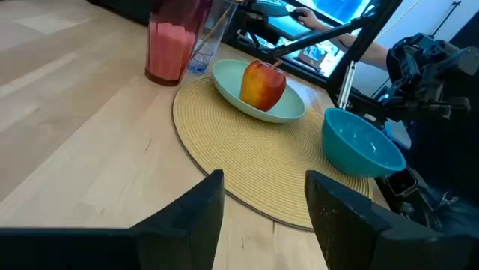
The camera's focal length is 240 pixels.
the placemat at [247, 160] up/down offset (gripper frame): down by 8.9 cm
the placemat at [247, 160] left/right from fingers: left by 0.3 cm
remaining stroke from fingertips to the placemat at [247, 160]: 20.8 cm
